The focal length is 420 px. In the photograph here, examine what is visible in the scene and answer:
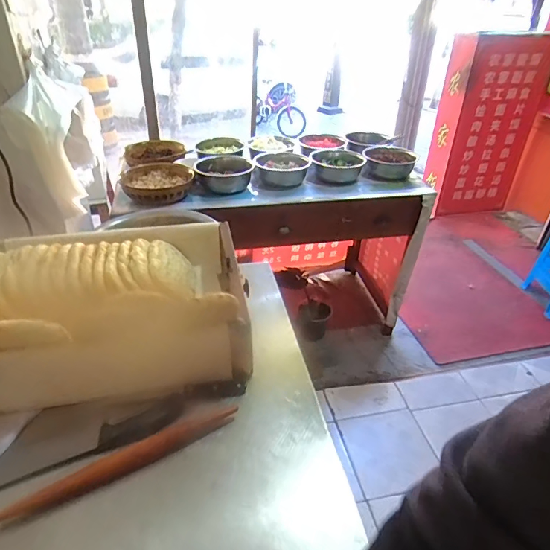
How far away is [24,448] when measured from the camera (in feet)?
1.899

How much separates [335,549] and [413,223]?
1401mm

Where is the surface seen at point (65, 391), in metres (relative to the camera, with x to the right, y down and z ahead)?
(-0.314, 0.174, 0.637)

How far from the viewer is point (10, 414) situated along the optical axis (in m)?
0.636

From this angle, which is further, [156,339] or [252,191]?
[252,191]

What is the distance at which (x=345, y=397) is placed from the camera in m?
1.744

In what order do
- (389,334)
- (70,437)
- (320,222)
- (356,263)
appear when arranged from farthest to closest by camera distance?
1. (356,263)
2. (389,334)
3. (320,222)
4. (70,437)

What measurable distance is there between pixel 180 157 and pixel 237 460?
149.0cm

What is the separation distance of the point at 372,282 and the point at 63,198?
1.743m

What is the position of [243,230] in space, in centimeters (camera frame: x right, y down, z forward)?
(-12.1, -17.5, 164.5)

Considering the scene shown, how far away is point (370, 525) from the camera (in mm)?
1319

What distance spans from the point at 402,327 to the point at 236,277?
5.289ft

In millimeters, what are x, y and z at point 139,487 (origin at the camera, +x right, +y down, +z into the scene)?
(-172, 268, 539)

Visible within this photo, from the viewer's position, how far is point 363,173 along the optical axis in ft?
5.750

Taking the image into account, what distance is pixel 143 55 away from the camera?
156.8 centimetres

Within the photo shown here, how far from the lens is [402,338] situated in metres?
2.118

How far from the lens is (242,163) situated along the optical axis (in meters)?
1.694

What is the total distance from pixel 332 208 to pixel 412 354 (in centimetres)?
85.6

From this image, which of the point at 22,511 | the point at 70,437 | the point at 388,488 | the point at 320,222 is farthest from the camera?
the point at 320,222

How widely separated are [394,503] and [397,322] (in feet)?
3.259

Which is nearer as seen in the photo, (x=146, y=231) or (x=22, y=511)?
(x=22, y=511)

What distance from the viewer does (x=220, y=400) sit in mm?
659

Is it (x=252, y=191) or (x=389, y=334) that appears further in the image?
(x=389, y=334)
